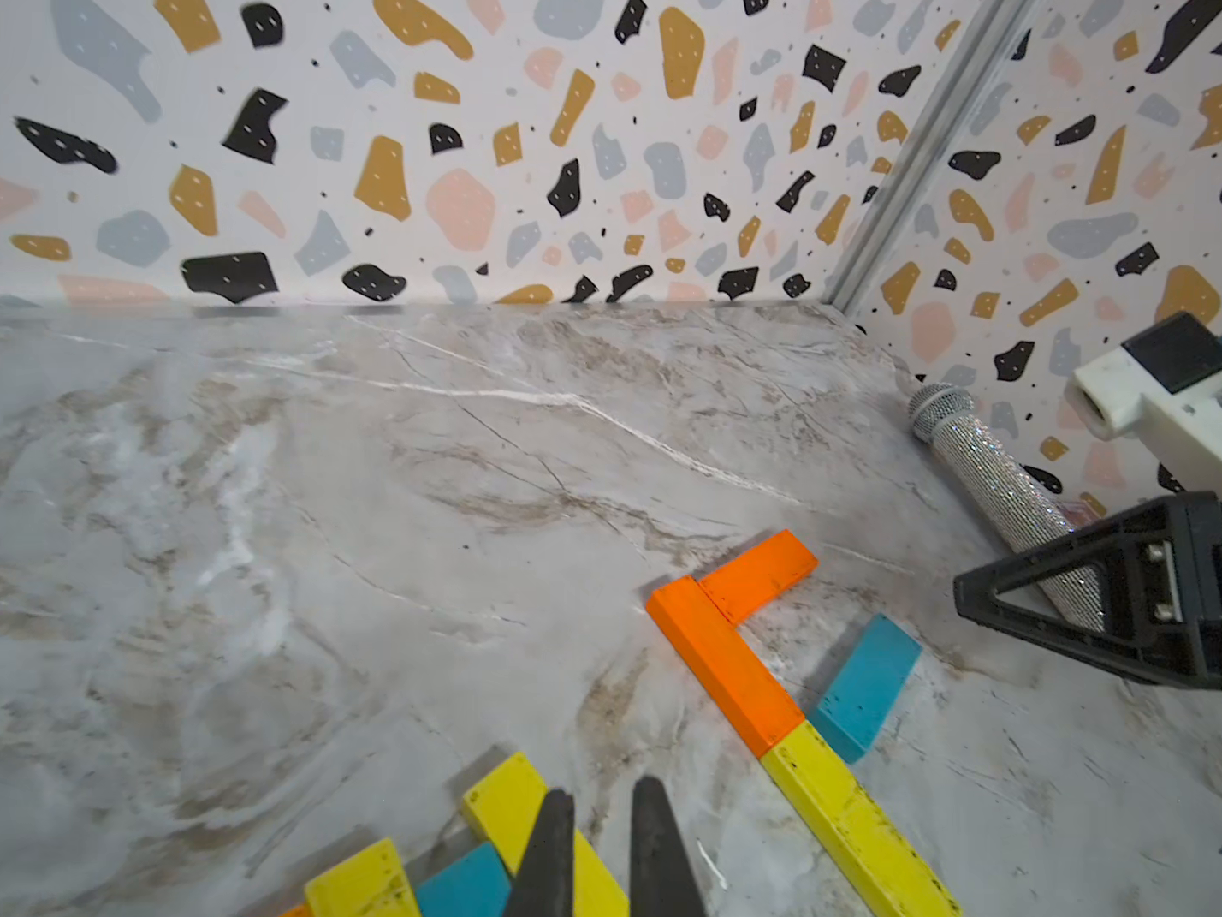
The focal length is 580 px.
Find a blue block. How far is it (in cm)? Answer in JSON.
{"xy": [857, 704], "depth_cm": 29.4}
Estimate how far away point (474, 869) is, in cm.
20.4
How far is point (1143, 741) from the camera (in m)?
0.350
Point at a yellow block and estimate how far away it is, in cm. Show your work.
Position in the image: (896, 883)
Edge pixels: (837, 863), (890, 822)
Apparent size = sqrt((890 - 837)**2 + (863 - 822)**2) = 67 px
Physical size ~ 3.0 cm
Distance from the camera = focal length * physical size / apparent size = 580 * 3.0 / 67 = 26.0 cm
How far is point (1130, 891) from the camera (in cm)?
28.1
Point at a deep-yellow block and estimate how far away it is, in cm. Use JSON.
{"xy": [360, 896], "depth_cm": 19.1}
